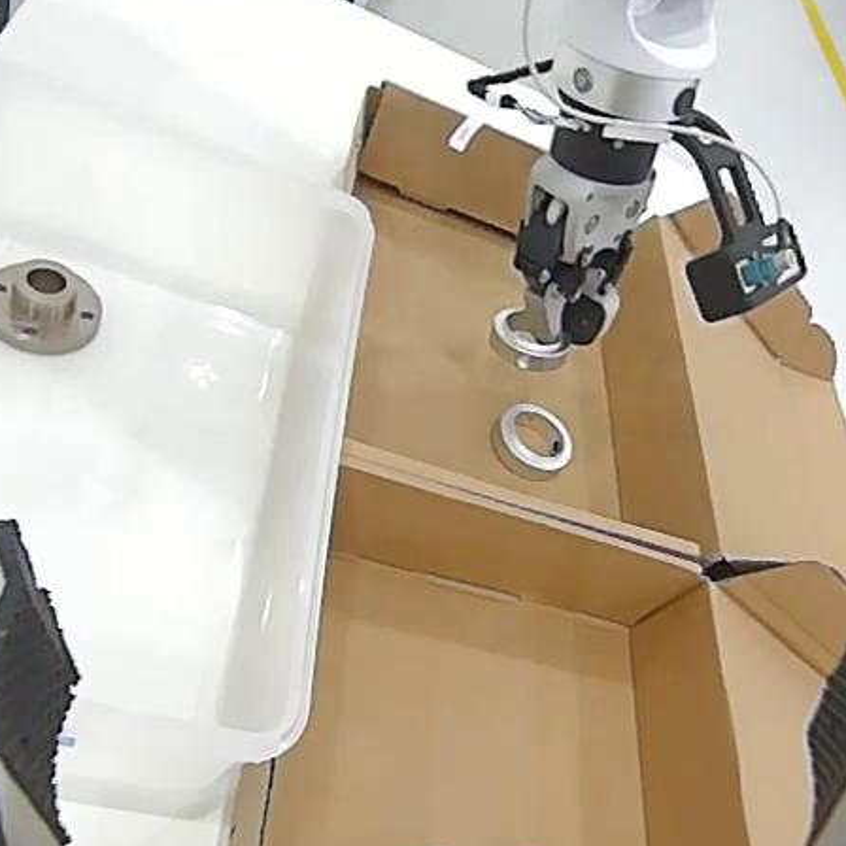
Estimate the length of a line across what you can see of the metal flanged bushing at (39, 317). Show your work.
Actual size ~ 4.6 cm
Edges: (37, 351), (45, 261)
Apparent size = sqrt((45 - 37)**2 + (351 - 261)**2) = 90 px
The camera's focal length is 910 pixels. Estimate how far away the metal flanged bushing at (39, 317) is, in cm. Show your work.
Depth = focal length * actual size / apparent size = 910 * 4.6 / 90 = 46.5 cm
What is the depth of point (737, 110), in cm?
305.1
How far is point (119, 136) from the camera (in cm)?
43.8
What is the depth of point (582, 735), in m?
0.47
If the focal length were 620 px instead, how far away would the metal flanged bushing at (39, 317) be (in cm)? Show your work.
Depth = focal length * actual size / apparent size = 620 * 4.6 / 90 = 31.7 cm
